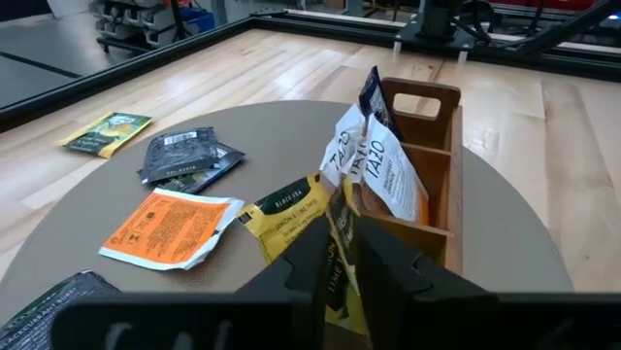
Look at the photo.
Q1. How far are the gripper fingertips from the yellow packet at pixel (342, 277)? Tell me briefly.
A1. The fingertips are 0.02 m from the yellow packet at pixel (342, 277).

